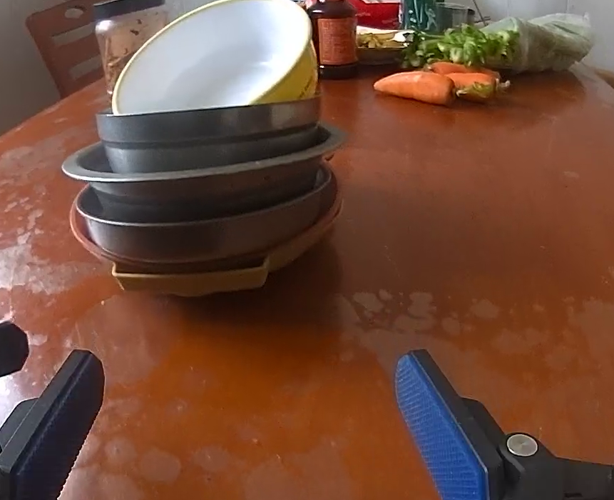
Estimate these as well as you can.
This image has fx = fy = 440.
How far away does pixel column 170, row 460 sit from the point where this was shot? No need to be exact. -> 6 in
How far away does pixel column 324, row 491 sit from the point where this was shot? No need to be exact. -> 6 in
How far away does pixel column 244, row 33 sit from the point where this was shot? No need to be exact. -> 9 in
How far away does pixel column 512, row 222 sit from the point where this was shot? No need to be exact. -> 11 in
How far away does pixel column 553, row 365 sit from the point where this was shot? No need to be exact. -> 7 in
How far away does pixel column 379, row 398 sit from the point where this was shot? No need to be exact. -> 7 in
